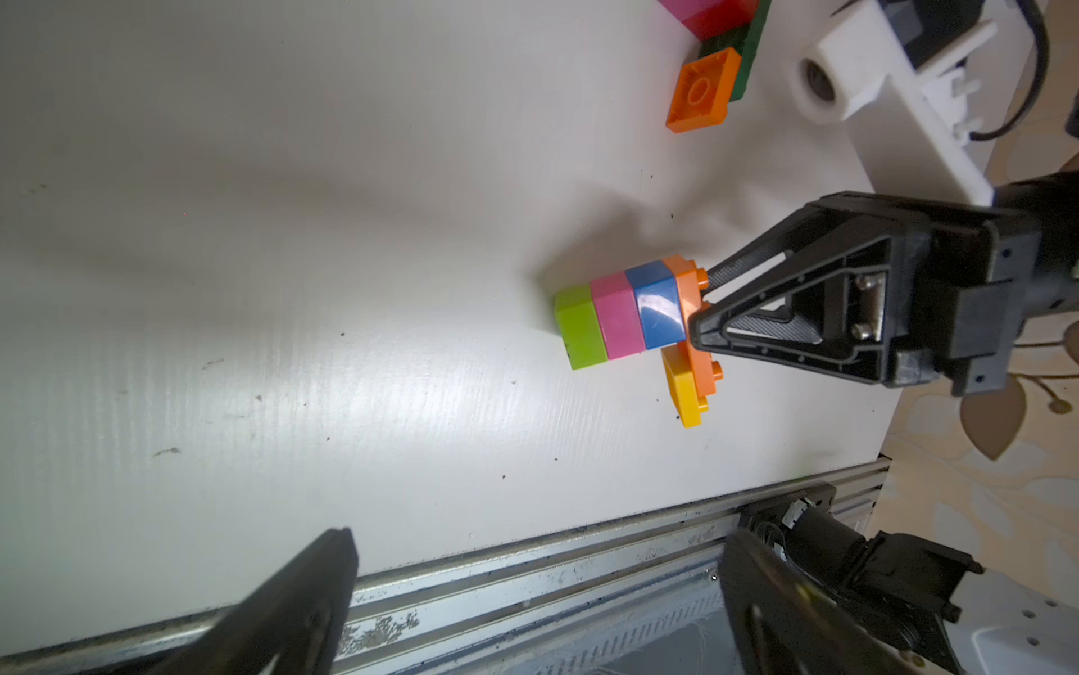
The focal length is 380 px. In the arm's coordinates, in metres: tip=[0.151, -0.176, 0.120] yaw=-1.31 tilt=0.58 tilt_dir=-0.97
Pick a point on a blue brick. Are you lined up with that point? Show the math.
Blue brick: at (653, 282)
Going straight down, the gripper lands at: (419, 391)
Offset right in the image: about 0.104 m
Offset up in the image: about 0.047 m
Image right, in the arm's axes = (cos(yaw), sin(yaw)) = (cos(-1.31), sin(-1.31)) = (0.258, -0.966)
Image up, in the arm's axes = (-sin(yaw), cos(yaw)) = (0.966, 0.258)
Move = offset right * image right + offset up * image up = 0.104 * (0.258, -0.966) + 0.047 * (0.966, 0.258) = (0.072, -0.088) m
New position = tip + move = (0.151, -0.176) + (0.072, -0.088) = (0.223, -0.264) m
Distance to move = sqrt(0.072^2 + (-0.088)^2) = 0.114 m
Lined up (within 0.02 m)? 0.114 >= 0.02, so no
